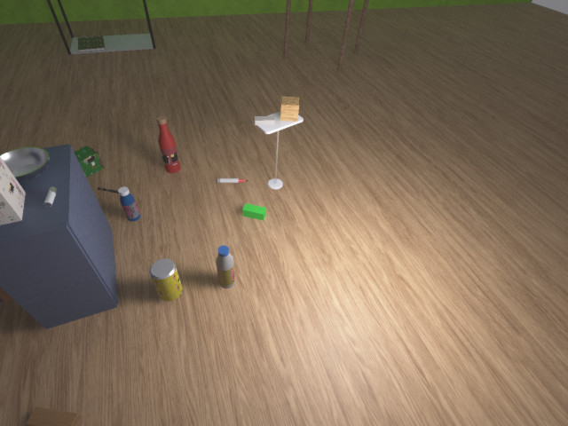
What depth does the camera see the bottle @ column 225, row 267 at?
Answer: 893mm
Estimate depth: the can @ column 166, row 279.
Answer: 853mm
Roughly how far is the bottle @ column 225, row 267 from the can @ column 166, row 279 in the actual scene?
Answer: 156mm
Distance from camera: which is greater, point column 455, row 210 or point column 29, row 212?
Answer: Point column 455, row 210
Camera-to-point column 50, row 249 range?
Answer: 689mm
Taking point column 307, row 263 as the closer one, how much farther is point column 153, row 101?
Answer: 657mm
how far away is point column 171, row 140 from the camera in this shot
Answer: 1228mm
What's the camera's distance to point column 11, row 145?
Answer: 1382mm
